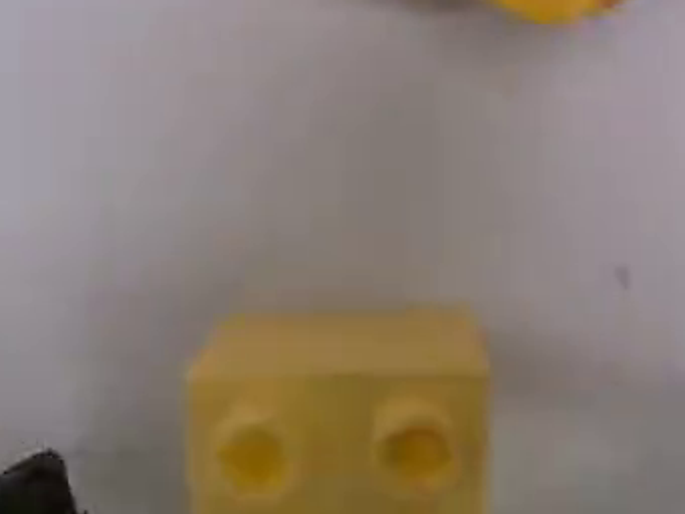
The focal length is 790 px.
* **depth reading for the point at (x=252, y=169):** 100 millimeters
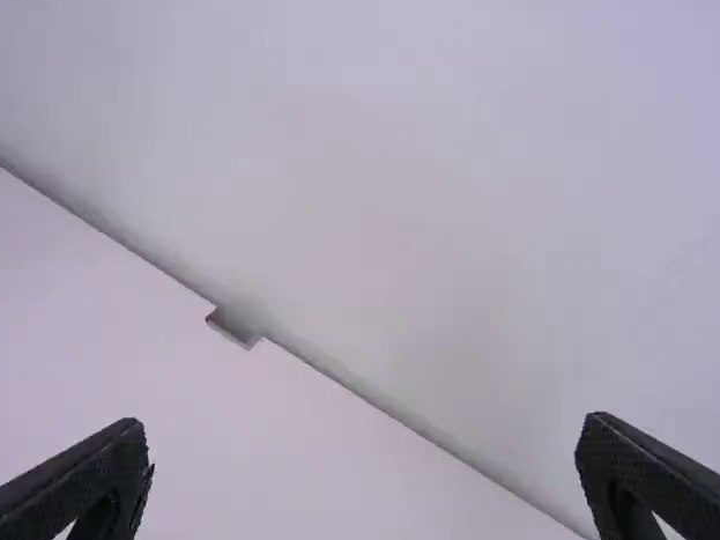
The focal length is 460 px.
* **depth reading for the point at (x=220, y=275):** 562 millimeters
